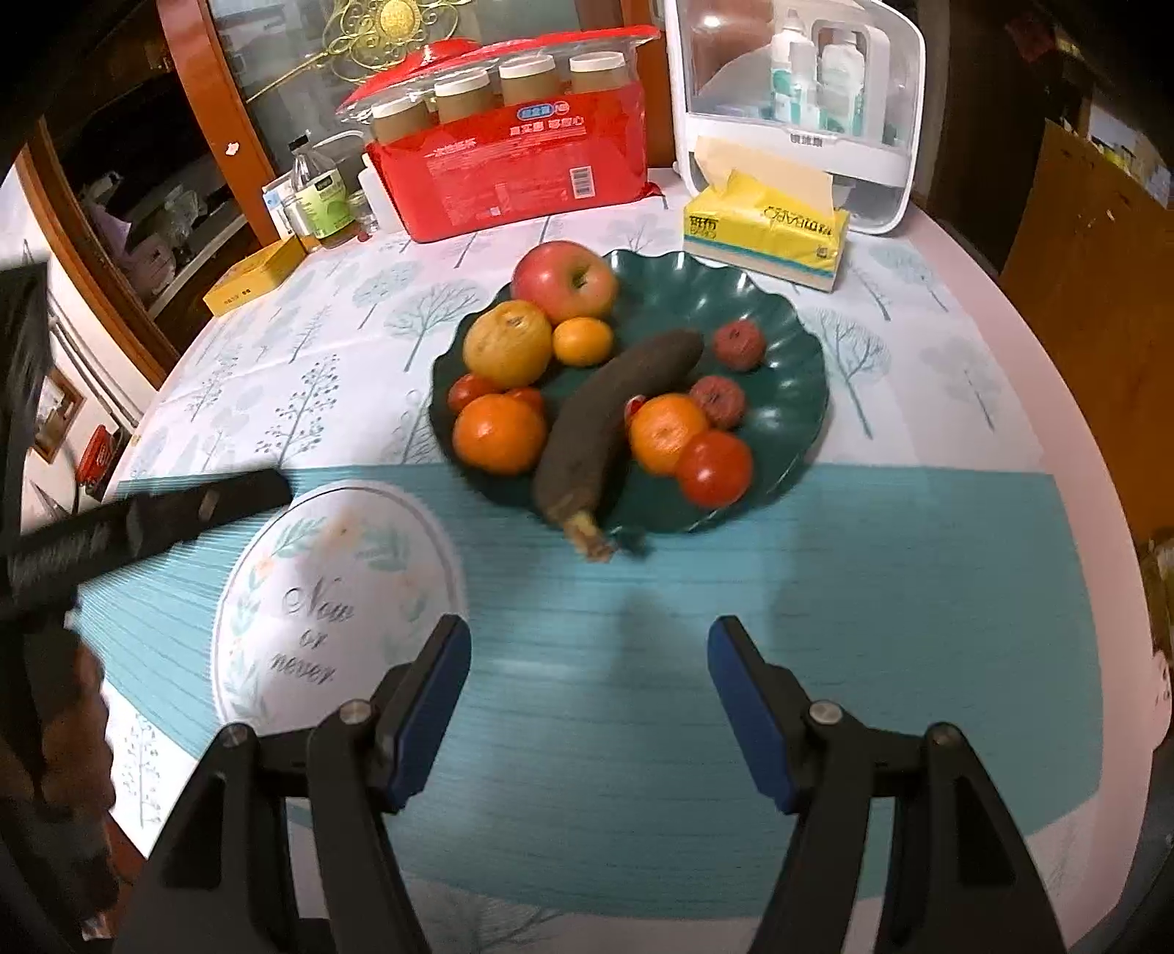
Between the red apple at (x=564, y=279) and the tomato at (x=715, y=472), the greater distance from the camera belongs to the red apple.
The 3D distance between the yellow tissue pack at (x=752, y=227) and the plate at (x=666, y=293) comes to 9.8 centimetres.
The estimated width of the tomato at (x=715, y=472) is 3.1 centimetres.
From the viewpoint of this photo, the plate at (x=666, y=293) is 30.3 centimetres away.
